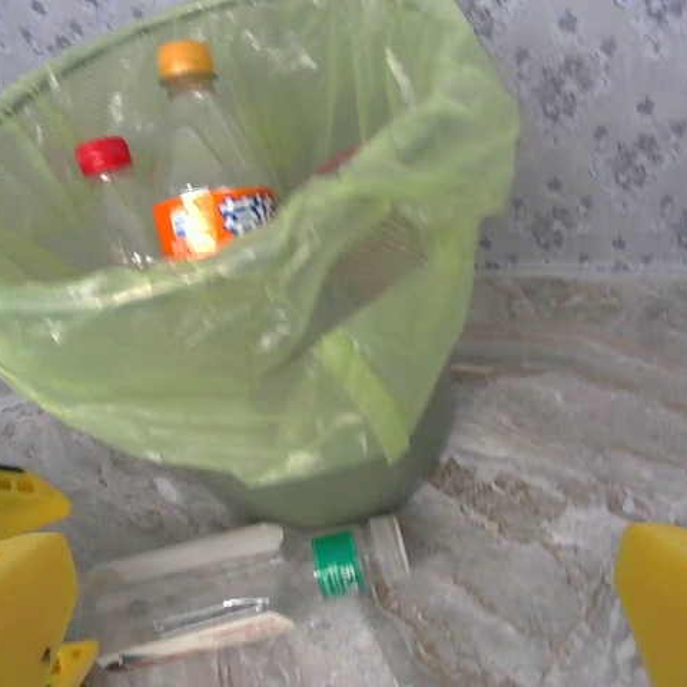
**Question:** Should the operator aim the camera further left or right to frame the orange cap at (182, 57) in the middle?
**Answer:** left

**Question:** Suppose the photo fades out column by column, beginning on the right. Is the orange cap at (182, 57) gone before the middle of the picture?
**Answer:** no

